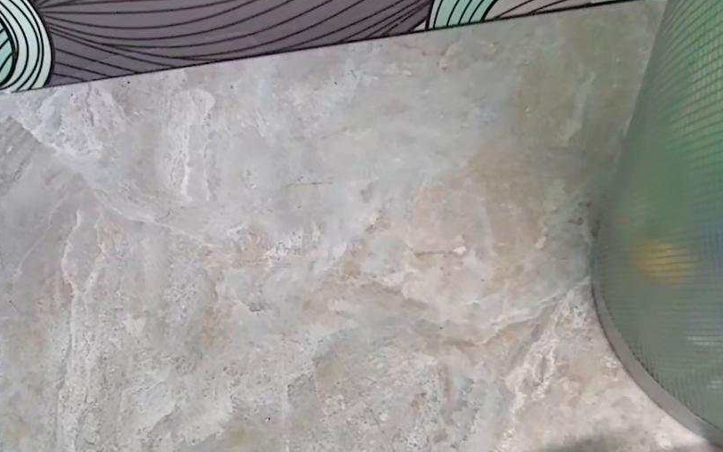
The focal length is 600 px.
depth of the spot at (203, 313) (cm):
38.3
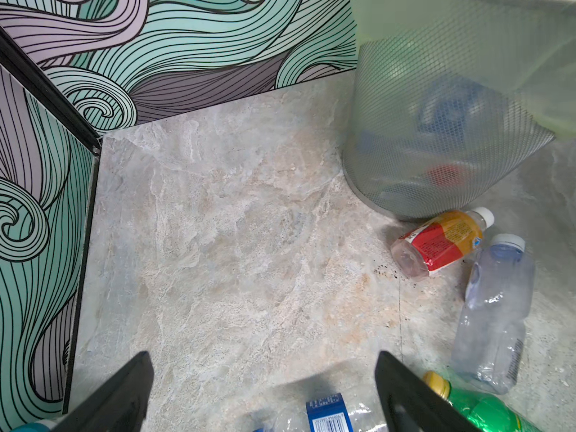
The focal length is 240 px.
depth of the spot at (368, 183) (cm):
37.1
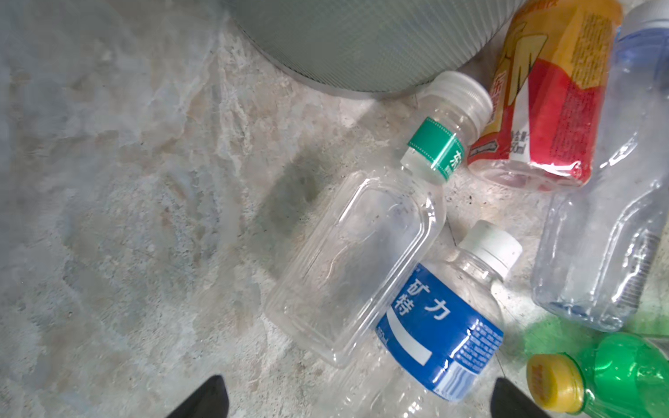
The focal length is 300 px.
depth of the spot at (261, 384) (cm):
21.2
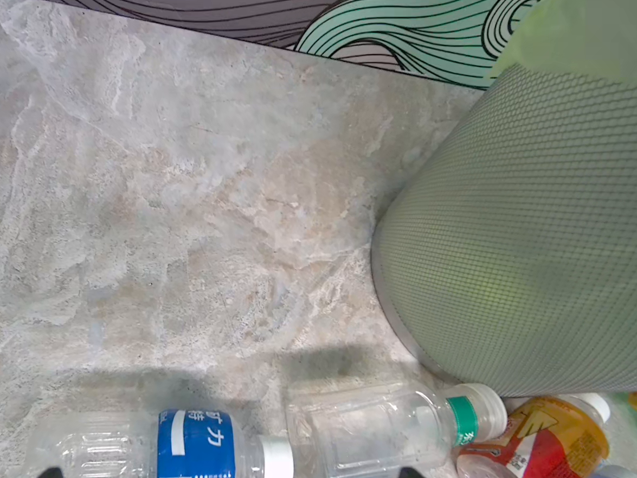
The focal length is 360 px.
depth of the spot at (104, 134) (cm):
32.0
